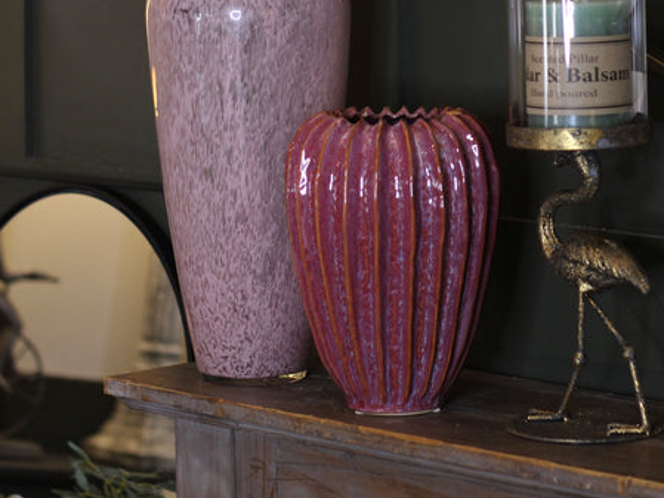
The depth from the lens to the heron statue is 1.4 m.
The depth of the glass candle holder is 1.4 m.
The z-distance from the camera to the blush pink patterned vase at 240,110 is 1.5 m.
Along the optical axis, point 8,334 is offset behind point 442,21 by 0.3 m.
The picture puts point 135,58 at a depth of 1.8 m.
